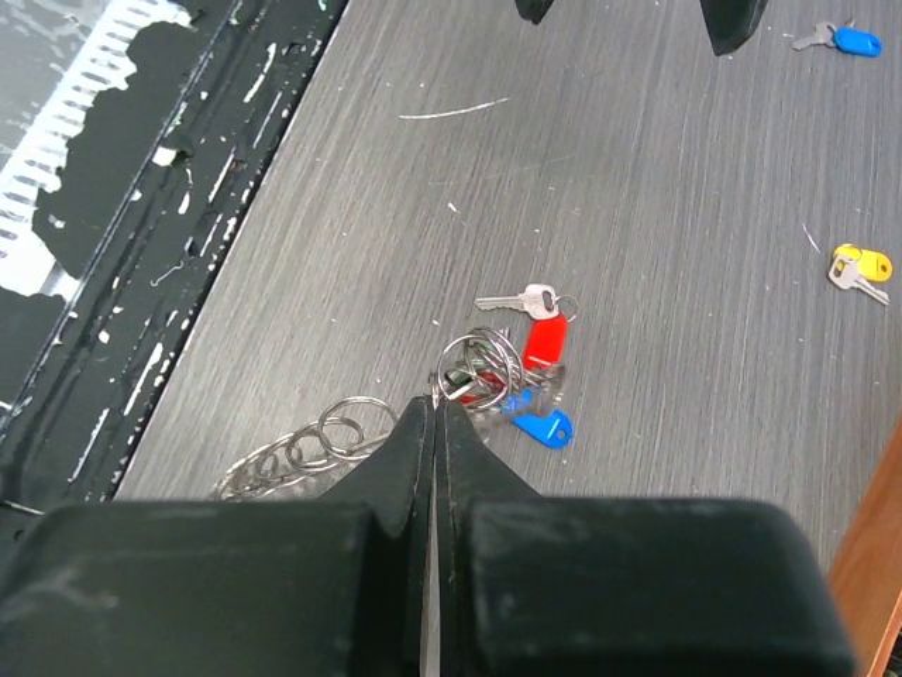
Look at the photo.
Operator: Tell me how wide the red key at (546, 342) is. Measure in millimetres. Digits only.
Robot: 22
Operator: Tell me how far into the scene the blue-capped key at (553, 430) sits, measured from the camera. Measure in millimetres. Digits only.
Robot: 329
